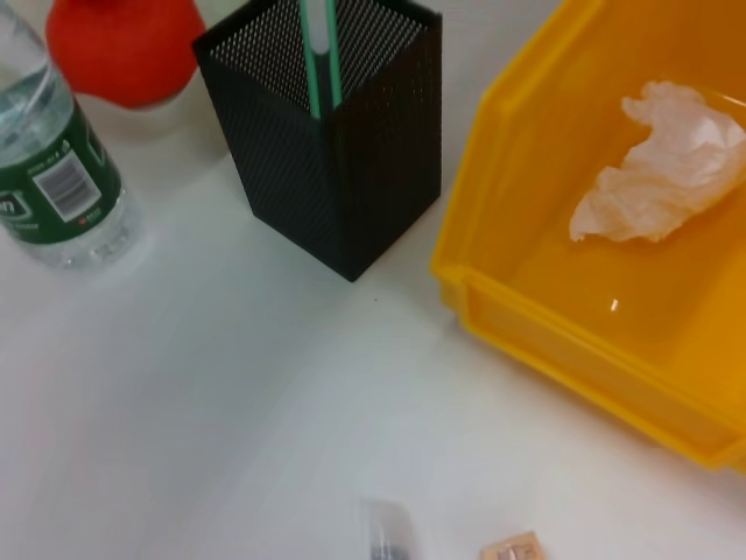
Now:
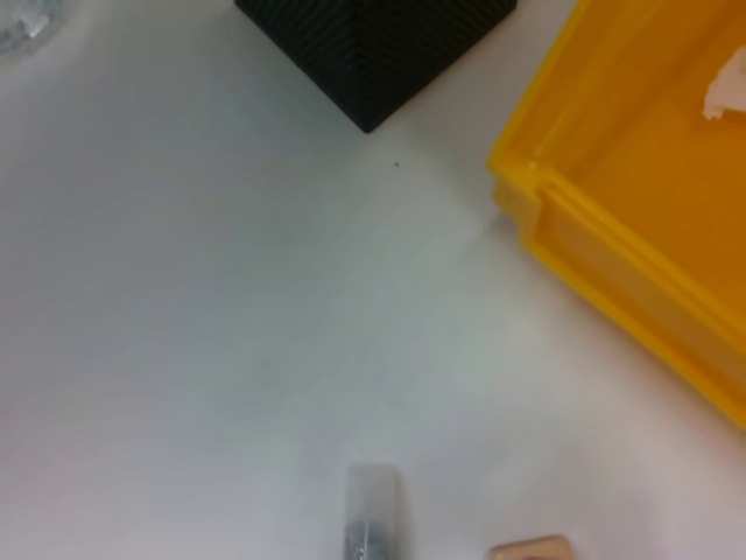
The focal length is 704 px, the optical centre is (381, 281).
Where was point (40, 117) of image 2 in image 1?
[122, 303]
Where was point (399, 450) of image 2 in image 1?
[404, 492]
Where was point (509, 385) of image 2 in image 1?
[477, 435]
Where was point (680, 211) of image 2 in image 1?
[571, 303]
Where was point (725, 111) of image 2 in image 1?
[586, 235]
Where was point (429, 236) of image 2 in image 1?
[404, 342]
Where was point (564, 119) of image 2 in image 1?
[471, 237]
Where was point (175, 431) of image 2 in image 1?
[237, 503]
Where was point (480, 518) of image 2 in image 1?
[471, 532]
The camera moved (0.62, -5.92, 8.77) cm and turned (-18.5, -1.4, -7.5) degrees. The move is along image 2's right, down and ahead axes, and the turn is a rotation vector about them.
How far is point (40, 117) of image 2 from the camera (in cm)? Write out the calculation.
Match in image 1: (122, 303)
Lens distortion: small
Corrected for the turn = (122, 303) rotated by (18.5, 1.4, 7.5) degrees = (143, 36)
Shift in x = 143 - 40 = 103 px
Pixels from centre = 143 - 381 = -238 px
Depth = (focal length · move right - pixels from centre · move ahead) / shift = (704 · 0.62 - (-238) · 8.77) / 103 = (436.48 - (-2087.26)) / 103 = 2523.74 / 103 = 24.5 cm
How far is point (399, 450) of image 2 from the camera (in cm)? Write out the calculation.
Match in image 1: (404, 492)
Lens distortion: small
Corrected for the turn = (404, 492) rotated by (18.5, 1.4, 7.5) degrees = (408, 262)
Shift in y = 262 - 450 = -188 px
Pixels from centre = 262 - 281 = -19 px
Depth = (focal length · move down - pixels from centre · move ahead) / shift = (704 · (-5.92) - (-19) · 8.77) / (-188) = (-4167.68 - (-166.63)) / (-188) = -4001.05 / (-188) = 21.3 cm
